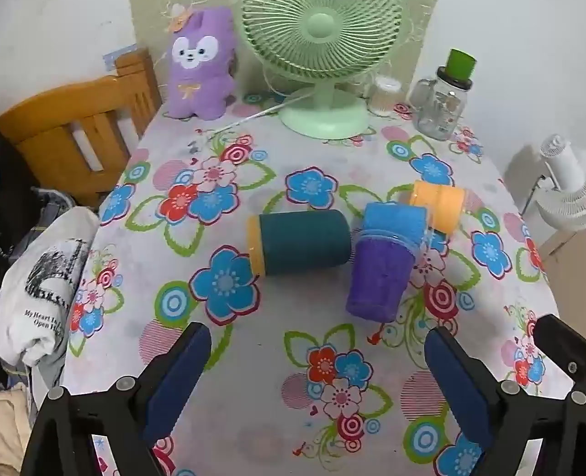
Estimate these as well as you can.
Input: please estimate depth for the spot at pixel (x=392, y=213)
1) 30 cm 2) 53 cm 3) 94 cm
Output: 1
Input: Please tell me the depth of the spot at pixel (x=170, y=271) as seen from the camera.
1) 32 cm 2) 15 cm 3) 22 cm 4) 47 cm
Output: 1
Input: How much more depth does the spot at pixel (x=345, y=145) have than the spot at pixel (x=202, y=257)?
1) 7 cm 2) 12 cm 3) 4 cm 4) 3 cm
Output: 2
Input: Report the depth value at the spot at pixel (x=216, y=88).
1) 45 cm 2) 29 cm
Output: 1
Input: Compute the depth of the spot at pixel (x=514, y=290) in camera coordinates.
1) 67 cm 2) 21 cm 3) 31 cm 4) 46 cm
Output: 3
